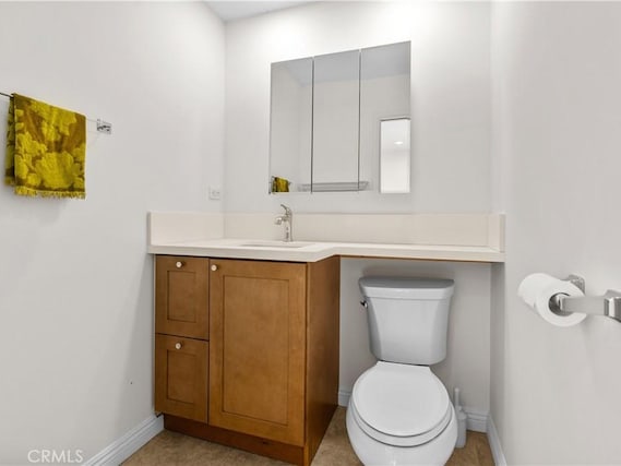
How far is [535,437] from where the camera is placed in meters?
0.97

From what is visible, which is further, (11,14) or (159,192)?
(159,192)

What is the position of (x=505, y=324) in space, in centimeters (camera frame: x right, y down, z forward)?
(81, 38, 136)

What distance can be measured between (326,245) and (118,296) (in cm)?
101

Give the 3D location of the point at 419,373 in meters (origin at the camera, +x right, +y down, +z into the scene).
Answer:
(0.49, 0.63, 1.49)

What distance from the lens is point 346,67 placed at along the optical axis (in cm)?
199

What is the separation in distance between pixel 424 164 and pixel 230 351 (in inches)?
55.3

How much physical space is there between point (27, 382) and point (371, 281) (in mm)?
1433

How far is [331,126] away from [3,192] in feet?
5.01

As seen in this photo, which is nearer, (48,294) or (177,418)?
(48,294)

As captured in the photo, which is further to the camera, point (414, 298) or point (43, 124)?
point (414, 298)

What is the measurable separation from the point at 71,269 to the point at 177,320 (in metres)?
0.52

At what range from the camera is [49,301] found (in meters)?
1.28

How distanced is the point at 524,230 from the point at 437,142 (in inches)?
34.3

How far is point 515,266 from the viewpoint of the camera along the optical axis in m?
1.23

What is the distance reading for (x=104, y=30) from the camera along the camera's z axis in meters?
1.48

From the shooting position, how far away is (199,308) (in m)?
1.63

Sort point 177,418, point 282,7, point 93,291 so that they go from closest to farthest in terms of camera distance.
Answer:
1. point 93,291
2. point 177,418
3. point 282,7

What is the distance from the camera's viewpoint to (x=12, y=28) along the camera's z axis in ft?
3.80

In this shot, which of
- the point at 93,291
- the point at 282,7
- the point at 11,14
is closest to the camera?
the point at 11,14

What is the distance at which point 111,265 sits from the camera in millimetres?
1521

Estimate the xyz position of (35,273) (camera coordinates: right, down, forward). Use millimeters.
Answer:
(-970, 142, 1231)

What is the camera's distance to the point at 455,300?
1.80 meters
